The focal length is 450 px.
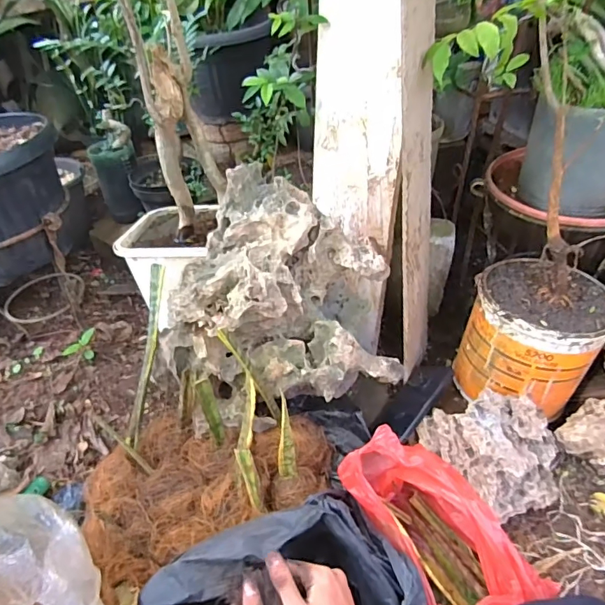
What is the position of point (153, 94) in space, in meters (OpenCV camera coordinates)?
(-0.219, -0.307, 0.661)

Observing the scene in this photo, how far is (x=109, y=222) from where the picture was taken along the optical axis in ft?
3.96

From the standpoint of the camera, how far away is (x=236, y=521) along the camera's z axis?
0.59 metres

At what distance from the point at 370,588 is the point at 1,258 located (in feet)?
2.35

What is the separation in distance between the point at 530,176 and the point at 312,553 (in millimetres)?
622

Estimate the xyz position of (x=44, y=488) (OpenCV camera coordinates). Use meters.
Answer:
(-0.403, 0.291, 0.690)

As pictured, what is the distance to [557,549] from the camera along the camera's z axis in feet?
1.98

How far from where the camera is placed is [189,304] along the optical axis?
1.994 feet

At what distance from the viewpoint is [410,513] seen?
0.62m

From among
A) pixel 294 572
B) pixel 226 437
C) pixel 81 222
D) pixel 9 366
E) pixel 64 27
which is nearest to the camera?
pixel 294 572

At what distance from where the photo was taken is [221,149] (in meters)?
1.46

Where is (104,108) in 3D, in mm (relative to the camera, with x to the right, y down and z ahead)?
(-465, -455, 1049)

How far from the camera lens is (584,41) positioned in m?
0.62

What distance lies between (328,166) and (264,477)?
0.51 meters

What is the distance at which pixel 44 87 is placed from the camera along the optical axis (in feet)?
4.95

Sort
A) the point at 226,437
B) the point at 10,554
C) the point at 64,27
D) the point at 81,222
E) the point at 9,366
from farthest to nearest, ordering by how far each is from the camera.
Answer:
the point at 64,27 → the point at 81,222 → the point at 9,366 → the point at 226,437 → the point at 10,554

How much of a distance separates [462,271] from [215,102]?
2.843 ft

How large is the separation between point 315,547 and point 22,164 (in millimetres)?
685

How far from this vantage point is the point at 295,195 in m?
0.62

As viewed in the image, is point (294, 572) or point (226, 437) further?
point (226, 437)

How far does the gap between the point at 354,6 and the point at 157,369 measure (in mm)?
607

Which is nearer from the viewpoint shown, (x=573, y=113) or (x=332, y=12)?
(x=573, y=113)

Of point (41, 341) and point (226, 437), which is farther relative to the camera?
point (41, 341)
